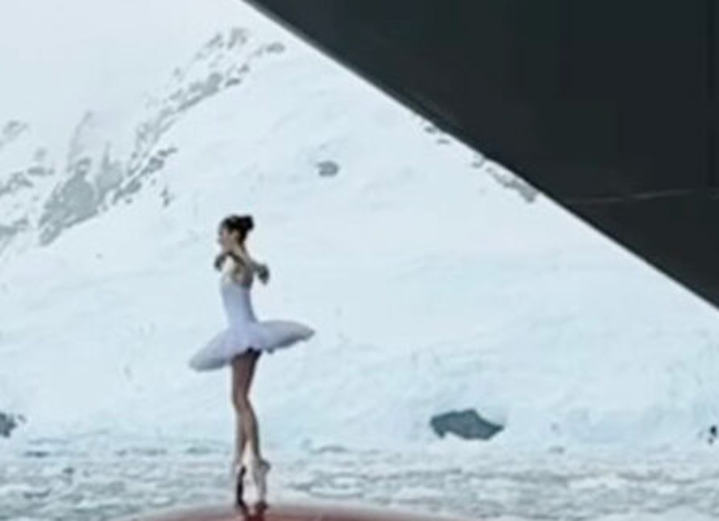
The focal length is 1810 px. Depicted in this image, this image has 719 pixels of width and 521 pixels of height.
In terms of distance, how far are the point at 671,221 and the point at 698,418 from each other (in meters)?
31.0

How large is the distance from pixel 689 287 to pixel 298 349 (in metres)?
36.8

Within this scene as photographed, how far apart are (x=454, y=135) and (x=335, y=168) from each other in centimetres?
5830

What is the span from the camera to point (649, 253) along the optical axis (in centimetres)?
488

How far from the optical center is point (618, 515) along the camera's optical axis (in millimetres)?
14011

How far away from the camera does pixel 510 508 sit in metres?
15.5

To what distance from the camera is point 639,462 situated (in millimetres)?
28186

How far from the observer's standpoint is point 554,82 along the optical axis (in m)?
4.33

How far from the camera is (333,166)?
62769mm

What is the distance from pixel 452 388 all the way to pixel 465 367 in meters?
0.62

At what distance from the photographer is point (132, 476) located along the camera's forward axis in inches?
978

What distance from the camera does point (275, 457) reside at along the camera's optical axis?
117 ft

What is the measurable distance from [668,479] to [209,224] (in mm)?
39075

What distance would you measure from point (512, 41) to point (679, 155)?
536 millimetres

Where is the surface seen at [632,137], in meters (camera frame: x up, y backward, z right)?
(0.30, -4.45, 0.66)

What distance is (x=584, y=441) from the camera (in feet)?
121

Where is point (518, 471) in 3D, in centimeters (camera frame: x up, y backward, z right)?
(-292, -2542, 219)

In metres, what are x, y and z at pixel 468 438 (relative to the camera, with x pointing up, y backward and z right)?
(-3.83, -39.56, 2.34)
